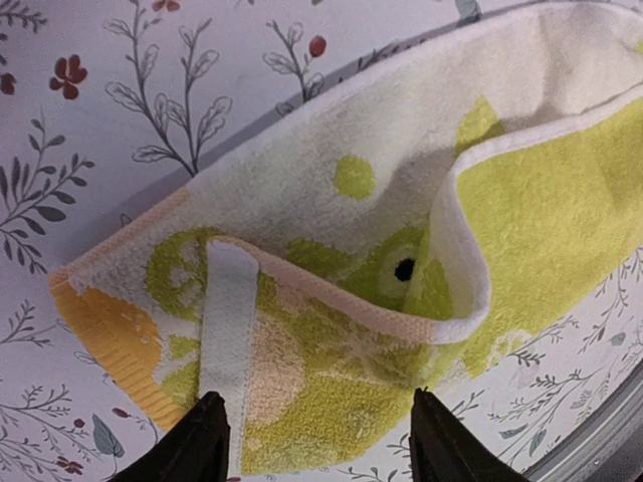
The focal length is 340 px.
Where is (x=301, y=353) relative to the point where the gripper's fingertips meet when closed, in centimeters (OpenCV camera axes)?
(-0.6, -1.1, 2.0)

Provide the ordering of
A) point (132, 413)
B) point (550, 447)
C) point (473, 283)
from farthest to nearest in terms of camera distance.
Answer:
point (550, 447) > point (132, 413) > point (473, 283)

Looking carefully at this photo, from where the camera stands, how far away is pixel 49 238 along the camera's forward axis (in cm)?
10.5

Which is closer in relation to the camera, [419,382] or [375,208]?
[419,382]

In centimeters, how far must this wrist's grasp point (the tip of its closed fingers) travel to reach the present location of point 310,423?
3.4

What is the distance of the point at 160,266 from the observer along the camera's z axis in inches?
4.26

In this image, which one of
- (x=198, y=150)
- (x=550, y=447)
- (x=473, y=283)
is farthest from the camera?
(x=550, y=447)

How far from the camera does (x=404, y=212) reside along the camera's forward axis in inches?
4.75

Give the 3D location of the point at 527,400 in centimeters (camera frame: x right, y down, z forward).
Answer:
(13.3, 10.4, 17.2)

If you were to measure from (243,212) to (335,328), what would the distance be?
4.8 centimetres

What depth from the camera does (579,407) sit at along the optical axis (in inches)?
7.61

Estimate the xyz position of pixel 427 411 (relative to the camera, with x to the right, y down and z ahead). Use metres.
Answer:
(0.028, 0.046, 0.078)

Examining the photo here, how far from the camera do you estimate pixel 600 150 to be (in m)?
0.12

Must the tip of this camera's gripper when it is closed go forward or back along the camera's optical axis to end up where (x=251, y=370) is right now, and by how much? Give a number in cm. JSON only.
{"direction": "forward", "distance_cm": 2.5}

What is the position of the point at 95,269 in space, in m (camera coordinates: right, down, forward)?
(-0.077, 0.012, 0.102)

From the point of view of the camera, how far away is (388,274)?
12.6 cm

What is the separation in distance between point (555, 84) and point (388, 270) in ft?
0.37

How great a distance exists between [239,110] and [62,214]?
77 millimetres

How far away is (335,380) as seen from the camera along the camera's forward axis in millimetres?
114

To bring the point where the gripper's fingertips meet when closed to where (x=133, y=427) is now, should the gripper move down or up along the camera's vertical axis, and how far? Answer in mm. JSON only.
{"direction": "down", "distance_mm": 41}

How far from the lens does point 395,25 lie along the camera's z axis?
0.347 feet

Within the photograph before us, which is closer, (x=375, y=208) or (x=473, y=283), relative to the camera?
(x=473, y=283)

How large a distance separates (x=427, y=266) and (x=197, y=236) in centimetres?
7.8

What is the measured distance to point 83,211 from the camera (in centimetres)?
10.5

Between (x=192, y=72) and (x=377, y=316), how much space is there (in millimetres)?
95

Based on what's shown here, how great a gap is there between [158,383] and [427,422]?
0.349ft
